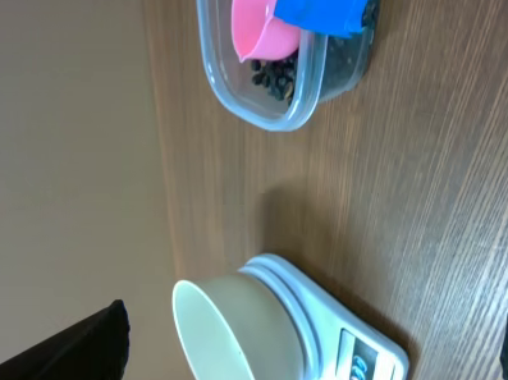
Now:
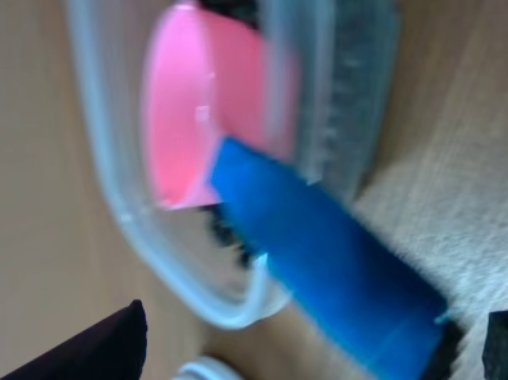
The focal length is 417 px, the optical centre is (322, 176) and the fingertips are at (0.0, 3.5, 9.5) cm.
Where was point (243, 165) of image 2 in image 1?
out of view
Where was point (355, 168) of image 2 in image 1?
[362, 35]
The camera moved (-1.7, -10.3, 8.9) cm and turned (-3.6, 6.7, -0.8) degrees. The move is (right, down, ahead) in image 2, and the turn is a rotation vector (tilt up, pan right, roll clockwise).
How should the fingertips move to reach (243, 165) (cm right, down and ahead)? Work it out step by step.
Same point in image 1: out of view, so can't triangulate
Depth by eye: about 10.7 cm
Right of the camera = (x - centre x) * depth / focal length = (243 - 322) * 10.7 / 417 = -2.0 cm
Down from the camera = (y - centre y) * depth / focal length = (165 - 176) * 10.7 / 417 = -0.3 cm
Offset = (right, down, depth) - fingertips = (-2.0, -0.3, 10.7) - (0.0, 3.5, 9.5) = (-2.0, -3.8, 1.2) cm
Between the fingers? no
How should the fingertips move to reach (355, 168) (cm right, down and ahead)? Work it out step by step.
Same point in image 1: (362, 35)
Lens distortion: small
With the camera's turn undone = (362, 35) rotated by (3.6, -6.7, 0.8) degrees = (316, 6)
Disparity in y = 6 - 168 = -162 px
Pixels from centre = 6 - 176 = -170 px
Depth = (focal length * move down - pixels from centre * move ahead) / disparity = (417 * (-10.3) - (-170) * 8.9) / (-162) = (-4295.1 - (-1513)) / (-162) = -2782.1 / (-162) = 17.2 cm
Right of the camera = (x - centre x) * depth / focal length = (355 - 322) * 17.2 / 417 = 1.4 cm
Down from the camera = (y - centre y) * depth / focal length = (168 - 176) * 17.2 / 417 = -0.3 cm
Offset = (right, down, depth) - fingertips = (1.4, -0.3, 17.2) - (0.0, 3.5, 9.5) = (1.4, -3.8, 7.7) cm
Between the fingers? no
